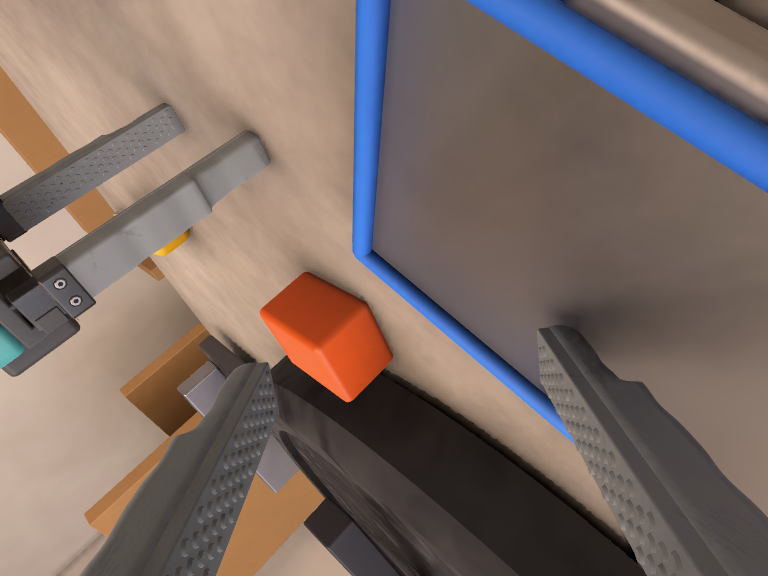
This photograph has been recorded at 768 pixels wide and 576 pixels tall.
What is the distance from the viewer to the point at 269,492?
2.25m

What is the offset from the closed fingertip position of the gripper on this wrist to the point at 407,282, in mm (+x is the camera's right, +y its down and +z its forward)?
(3, -26, 51)

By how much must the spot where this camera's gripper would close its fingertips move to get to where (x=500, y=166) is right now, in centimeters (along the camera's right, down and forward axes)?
(2.2, -5.4, -2.9)

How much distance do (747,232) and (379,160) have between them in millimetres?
103

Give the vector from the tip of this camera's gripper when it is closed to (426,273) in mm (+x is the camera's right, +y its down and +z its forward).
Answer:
(9, -30, 38)

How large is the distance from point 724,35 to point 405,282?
143 mm

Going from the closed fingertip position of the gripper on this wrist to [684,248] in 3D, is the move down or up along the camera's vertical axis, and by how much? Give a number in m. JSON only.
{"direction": "up", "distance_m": 0.032}

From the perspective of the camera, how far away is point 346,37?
166 mm

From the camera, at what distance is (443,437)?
0.31m

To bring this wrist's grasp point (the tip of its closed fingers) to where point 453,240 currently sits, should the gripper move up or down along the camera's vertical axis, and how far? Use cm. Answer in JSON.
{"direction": "up", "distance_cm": 3.9}

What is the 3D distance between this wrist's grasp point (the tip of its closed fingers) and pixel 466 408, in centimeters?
15.1

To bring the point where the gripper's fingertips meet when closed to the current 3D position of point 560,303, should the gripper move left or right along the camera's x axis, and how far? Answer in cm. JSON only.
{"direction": "right", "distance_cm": 4.3}

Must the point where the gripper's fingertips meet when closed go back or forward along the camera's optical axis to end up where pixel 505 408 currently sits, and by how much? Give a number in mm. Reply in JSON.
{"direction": "forward", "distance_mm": 102}

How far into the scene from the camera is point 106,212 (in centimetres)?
215.0

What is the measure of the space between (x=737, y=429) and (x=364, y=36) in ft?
0.43

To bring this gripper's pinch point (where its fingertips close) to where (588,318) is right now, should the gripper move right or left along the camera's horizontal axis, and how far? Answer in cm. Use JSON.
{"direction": "right", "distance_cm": 4.9}

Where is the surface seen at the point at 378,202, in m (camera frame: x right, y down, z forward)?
(-0.002, -0.029, 0.194)

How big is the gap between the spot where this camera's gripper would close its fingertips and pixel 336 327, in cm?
13.2

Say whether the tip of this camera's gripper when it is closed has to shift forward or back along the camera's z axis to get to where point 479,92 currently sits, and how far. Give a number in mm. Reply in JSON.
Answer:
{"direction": "back", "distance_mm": 40}

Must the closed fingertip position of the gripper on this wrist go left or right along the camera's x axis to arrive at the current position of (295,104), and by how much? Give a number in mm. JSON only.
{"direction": "left", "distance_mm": 40}
